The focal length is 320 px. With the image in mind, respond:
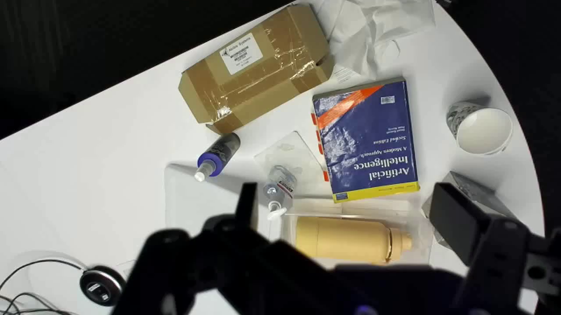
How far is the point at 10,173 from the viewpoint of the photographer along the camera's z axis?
0.880 metres

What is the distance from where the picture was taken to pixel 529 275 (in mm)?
115

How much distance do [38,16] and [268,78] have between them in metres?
1.447

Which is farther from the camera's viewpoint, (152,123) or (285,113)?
(152,123)

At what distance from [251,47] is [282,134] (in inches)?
7.93

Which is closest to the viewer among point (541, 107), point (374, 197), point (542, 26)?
point (374, 197)

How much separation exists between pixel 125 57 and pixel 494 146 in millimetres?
1477

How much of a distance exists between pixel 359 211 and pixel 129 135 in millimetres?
585

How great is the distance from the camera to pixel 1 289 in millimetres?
1072

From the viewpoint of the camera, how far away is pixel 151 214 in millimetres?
864

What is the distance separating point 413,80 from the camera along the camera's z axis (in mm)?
640

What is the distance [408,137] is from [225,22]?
1006mm

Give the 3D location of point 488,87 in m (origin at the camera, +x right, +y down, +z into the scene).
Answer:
(0.399, -0.139, 0.624)

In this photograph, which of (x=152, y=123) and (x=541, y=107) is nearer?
(x=152, y=123)

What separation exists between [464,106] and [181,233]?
637mm

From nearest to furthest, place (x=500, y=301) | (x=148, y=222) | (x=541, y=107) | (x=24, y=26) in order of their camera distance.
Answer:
(x=500, y=301) → (x=148, y=222) → (x=541, y=107) → (x=24, y=26)

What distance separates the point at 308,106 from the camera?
69.1cm

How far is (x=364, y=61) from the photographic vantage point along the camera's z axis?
0.636 m

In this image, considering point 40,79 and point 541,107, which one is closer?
point 541,107

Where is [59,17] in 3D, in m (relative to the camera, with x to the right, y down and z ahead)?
(-1.001, -0.637, 1.444)

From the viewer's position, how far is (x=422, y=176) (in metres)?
0.714

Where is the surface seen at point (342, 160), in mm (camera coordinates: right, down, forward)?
(127, 3, 688)

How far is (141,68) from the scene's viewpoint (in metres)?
1.467
